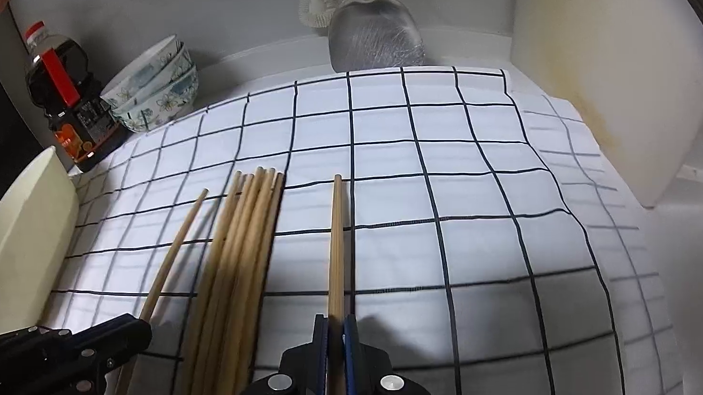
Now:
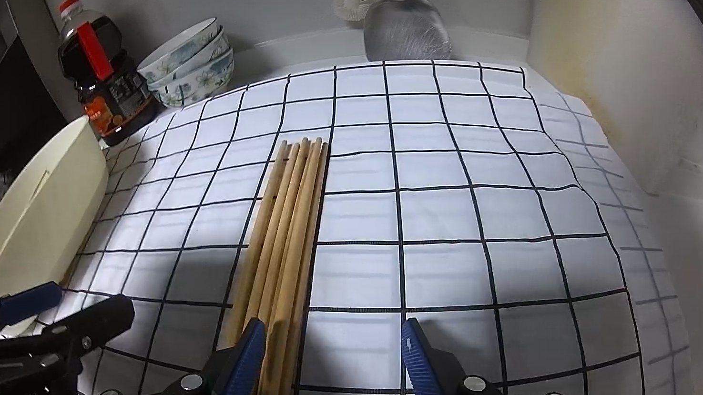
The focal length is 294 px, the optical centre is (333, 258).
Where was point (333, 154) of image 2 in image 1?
[288, 185]
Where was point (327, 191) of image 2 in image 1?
[279, 231]
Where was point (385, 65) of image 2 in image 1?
[349, 76]
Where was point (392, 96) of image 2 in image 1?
[355, 111]
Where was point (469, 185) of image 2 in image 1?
[435, 218]
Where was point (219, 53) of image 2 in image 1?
[179, 73]
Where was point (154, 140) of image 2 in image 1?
[119, 169]
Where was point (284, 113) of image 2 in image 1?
[242, 138]
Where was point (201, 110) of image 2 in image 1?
[162, 136]
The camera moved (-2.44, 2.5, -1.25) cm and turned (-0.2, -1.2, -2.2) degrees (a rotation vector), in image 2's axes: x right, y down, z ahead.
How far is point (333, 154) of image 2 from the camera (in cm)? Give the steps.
Same point in image 1: (288, 185)
Lens distortion: small
With the camera's turn undone = (288, 185) rotated by (0.2, 1.2, 2.2) degrees = (297, 183)
Shift in x = 297 − 333 = -36 px
Pixels from centre = 297 − 333 = -36 px
Depth = (focal length × move right − pixels from centre × move ahead) ÷ shift = (294 × (-2.44) − (-36) × (-1.25)) ÷ (-36) = (-717.36 − 45) ÷ (-36) = -762.36 ÷ (-36) = 21.2 cm
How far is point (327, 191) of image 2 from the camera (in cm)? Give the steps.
Same point in image 1: (279, 231)
Lens distortion: small
With the camera's turn undone = (279, 231) rotated by (0.2, 1.2, 2.2) degrees = (286, 228)
Shift in x = 286 − 327 = -41 px
Pixels from centre = 286 − 333 = -47 px
Depth = (focal length × move right − pixels from centre × move ahead) ÷ shift = (294 × (-2.44) − (-47) × (-1.25)) ÷ (-41) = (-717.36 − 58.75) ÷ (-41) = -776.11 ÷ (-41) = 18.9 cm
